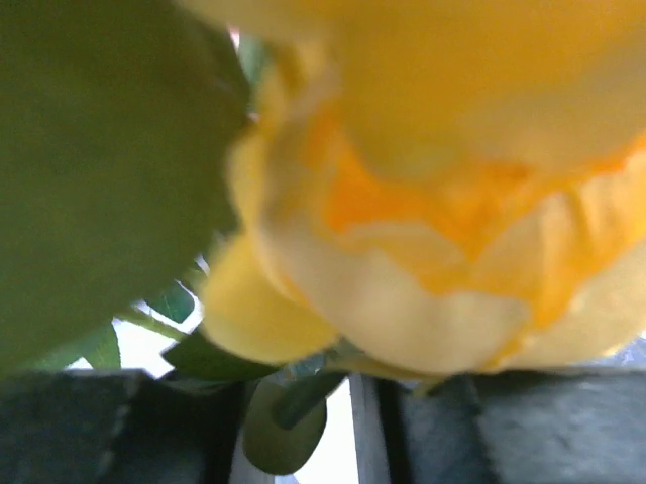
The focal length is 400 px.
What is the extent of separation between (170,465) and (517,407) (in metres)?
0.040

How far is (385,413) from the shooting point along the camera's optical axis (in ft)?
0.242

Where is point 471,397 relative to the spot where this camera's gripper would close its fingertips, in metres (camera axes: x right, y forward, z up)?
(0.017, -0.109, 0.005)

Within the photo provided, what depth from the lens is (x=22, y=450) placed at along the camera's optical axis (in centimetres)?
3.0

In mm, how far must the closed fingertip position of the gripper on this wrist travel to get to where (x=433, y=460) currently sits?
97

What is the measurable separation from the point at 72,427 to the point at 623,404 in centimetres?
4.5

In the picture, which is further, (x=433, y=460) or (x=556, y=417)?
(x=433, y=460)

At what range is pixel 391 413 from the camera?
6.9 cm

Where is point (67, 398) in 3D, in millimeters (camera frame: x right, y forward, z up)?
(-21, 33, -13)

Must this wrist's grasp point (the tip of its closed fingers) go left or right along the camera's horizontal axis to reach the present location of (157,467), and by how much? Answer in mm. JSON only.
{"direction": "left", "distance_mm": 17}

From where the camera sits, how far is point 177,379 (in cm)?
7.1

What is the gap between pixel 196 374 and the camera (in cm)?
7.2

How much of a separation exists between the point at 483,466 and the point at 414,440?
0.063ft

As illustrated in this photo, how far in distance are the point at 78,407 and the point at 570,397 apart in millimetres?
41

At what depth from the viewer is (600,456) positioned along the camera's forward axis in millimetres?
30

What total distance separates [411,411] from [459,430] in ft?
0.036

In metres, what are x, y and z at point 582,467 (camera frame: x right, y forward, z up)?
(0.020, 0.029, -0.017)

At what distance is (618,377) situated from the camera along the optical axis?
3.4 centimetres

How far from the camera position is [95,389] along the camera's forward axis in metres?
0.033

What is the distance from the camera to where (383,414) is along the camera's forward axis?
76mm

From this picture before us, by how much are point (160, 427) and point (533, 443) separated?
1.50 inches

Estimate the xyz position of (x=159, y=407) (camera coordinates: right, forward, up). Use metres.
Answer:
(-0.018, 0.043, -0.018)
